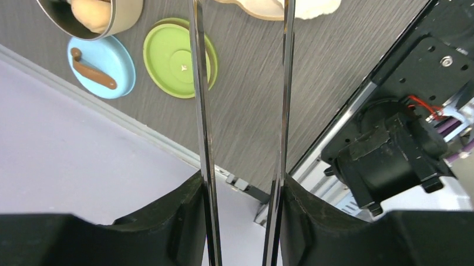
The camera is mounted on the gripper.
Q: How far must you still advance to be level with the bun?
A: 22.8 cm
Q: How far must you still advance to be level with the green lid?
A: 23.5 cm
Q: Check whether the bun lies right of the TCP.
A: no
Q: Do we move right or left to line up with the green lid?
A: left
